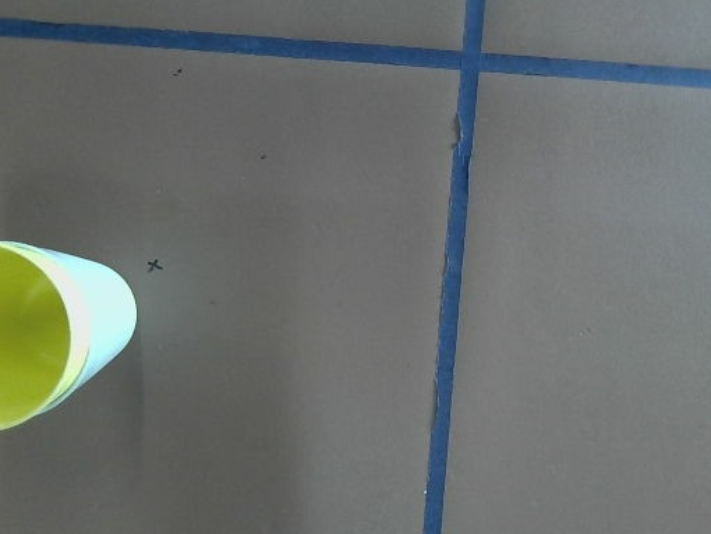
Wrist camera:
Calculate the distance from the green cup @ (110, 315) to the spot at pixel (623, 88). 294mm.
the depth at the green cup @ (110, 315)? 316mm.
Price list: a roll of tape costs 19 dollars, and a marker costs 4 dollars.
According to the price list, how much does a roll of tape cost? A roll of tape costs 19 dollars.
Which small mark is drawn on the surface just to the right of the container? A small black x-shaped mark is next to the container.
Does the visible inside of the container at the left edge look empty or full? It looks empty
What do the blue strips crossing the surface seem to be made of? Adhesive tape
